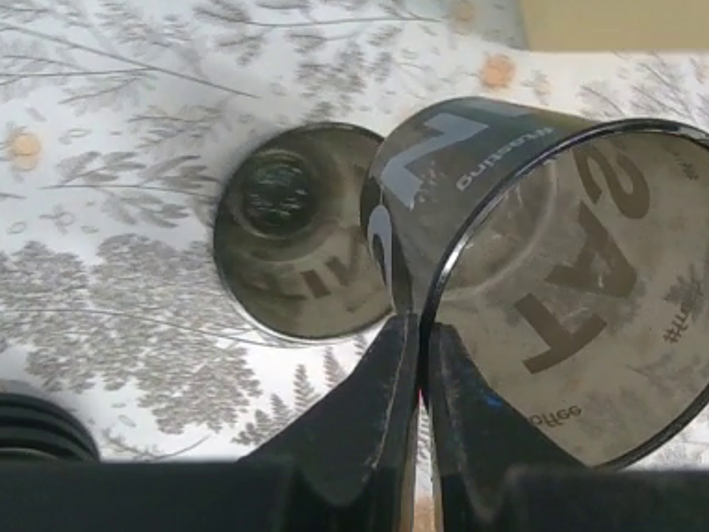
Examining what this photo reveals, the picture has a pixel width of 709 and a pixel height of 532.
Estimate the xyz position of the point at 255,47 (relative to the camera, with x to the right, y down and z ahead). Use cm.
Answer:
(-4.7, -10.4, 34.9)

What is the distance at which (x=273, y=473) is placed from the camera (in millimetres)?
34

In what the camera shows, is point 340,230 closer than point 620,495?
No

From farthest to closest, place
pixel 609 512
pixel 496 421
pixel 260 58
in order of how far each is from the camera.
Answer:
pixel 260 58, pixel 496 421, pixel 609 512

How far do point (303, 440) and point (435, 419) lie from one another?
0.017m

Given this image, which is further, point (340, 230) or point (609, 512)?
point (340, 230)

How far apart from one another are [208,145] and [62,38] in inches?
3.01

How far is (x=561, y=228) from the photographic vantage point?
0.209 m

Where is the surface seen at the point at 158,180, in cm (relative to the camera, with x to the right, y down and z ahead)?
(-9.1, -4.0, 35.3)

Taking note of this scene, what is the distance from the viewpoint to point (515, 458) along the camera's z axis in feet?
0.255

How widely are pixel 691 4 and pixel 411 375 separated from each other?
0.227 meters

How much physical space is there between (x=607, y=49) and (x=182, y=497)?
33.3cm

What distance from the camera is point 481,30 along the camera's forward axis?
380mm

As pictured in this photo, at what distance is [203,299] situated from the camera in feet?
1.230

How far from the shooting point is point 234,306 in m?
0.380

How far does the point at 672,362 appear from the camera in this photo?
7.04 inches

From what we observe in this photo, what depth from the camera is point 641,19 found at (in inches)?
11.52

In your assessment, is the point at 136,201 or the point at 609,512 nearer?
the point at 609,512

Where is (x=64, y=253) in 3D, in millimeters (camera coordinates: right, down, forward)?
(-133, -6, 349)

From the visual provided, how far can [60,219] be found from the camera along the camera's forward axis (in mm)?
345

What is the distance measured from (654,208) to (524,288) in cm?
4.4

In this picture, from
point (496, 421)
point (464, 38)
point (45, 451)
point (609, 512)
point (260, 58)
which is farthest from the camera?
point (464, 38)

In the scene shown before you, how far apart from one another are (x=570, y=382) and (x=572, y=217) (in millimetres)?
49
